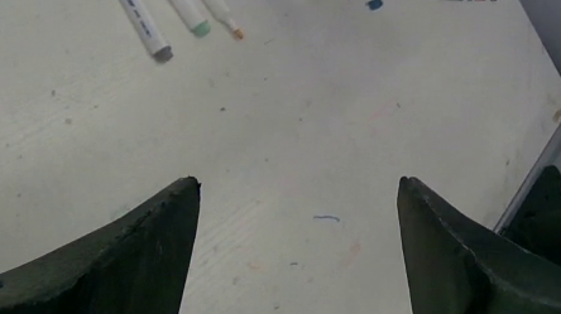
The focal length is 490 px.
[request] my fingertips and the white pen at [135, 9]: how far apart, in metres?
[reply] 0.224
